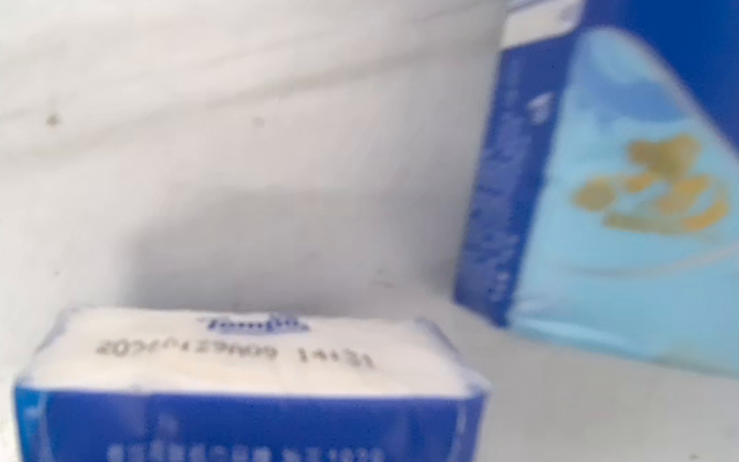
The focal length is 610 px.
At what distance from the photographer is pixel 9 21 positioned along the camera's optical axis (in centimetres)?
8.3

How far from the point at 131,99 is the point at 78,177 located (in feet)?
0.04

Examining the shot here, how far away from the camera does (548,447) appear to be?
11.4 centimetres

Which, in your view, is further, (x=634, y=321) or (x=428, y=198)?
(x=428, y=198)

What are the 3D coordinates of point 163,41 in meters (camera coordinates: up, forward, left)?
(0.026, 0.089, 0.031)

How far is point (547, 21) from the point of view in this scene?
0.09m

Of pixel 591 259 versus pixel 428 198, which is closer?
pixel 591 259

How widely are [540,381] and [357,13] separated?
65 millimetres

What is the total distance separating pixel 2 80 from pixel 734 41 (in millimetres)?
93

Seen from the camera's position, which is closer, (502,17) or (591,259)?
(591,259)

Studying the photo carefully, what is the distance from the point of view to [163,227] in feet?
0.30

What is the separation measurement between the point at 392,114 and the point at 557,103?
0.03 meters

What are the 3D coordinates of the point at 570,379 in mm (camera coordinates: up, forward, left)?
(-24, 113, -33)

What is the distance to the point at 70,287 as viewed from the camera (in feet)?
0.29

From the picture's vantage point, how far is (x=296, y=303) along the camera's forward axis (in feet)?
0.33

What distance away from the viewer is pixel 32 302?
0.09 metres

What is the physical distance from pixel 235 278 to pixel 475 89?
4.6 cm

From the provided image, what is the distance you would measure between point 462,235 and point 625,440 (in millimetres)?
47

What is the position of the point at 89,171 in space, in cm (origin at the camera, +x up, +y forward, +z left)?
(0.9, 8.8, 4.3)

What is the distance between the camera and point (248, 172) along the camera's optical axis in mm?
95

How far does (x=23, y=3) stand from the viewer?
83 mm
